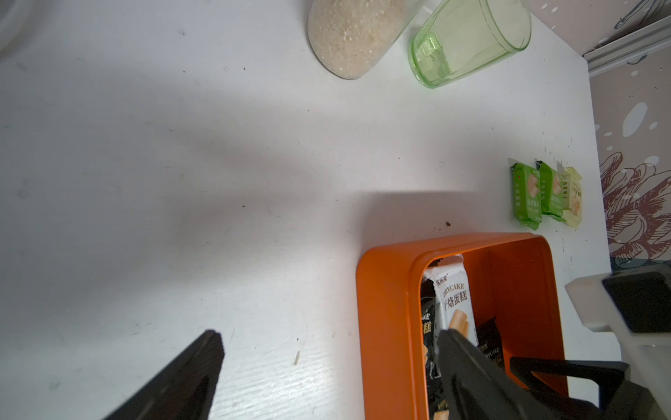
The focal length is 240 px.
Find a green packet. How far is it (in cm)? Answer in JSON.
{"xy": [550, 180], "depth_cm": 34.1}
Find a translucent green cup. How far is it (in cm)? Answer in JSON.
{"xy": [471, 32], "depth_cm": 18.3}
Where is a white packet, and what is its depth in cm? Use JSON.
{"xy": [448, 276], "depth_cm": 18.6}
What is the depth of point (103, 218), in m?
0.118
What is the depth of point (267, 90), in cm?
16.5
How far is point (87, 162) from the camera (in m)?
0.117
